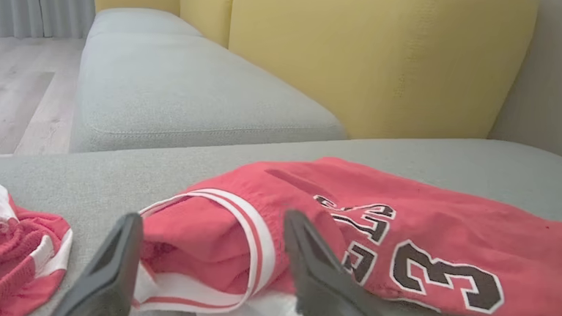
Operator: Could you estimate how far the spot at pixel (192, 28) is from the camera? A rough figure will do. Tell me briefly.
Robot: Looks like 192 cm.
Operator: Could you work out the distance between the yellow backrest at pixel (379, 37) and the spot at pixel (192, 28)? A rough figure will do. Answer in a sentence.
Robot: I'd say 139 cm.
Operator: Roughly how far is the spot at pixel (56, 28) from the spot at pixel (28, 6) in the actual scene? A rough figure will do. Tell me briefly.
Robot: Looks like 28 cm.
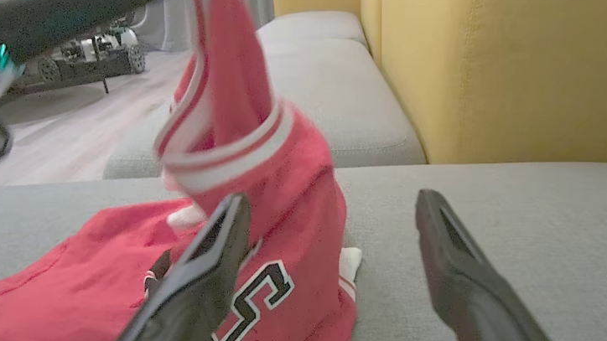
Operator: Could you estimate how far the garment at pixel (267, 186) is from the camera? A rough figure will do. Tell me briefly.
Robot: Looks like 21 cm.
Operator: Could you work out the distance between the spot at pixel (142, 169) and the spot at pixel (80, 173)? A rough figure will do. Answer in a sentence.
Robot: I'd say 96 cm.
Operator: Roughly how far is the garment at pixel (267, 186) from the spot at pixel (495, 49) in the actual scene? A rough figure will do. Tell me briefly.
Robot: Looks like 47 cm.
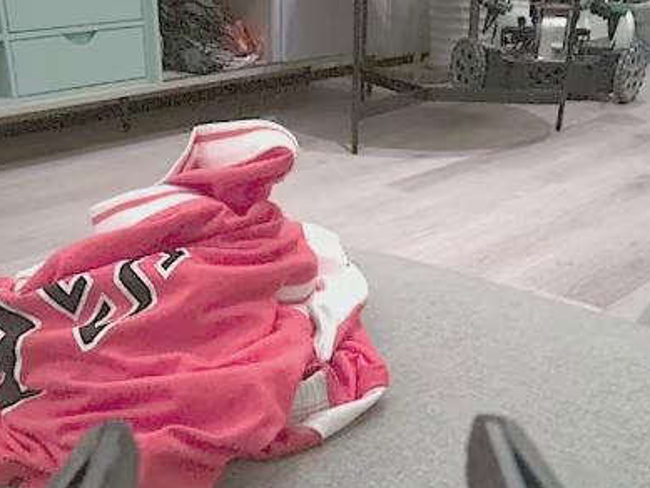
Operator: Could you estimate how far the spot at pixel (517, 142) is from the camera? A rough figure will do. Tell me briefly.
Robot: Looks like 249 cm.
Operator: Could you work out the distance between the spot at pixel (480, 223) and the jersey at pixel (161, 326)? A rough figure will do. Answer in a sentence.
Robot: I'd say 155 cm.
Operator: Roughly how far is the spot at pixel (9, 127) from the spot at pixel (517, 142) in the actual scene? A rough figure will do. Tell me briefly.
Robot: Looks like 155 cm.
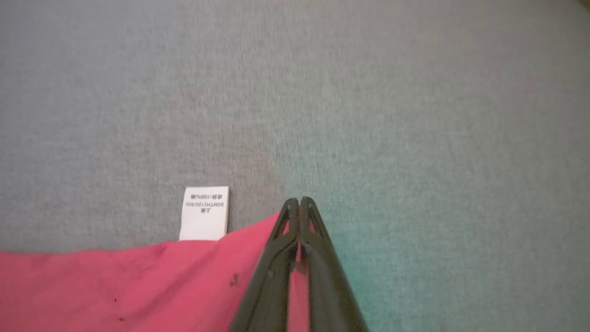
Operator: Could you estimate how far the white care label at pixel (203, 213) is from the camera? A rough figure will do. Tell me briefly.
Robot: Looks like 14 cm.
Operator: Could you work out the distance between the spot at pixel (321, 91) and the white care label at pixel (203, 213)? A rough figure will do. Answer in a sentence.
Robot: I'd say 11 cm.
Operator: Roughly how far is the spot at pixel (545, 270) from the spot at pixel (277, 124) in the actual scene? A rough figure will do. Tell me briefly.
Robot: Looks like 20 cm.
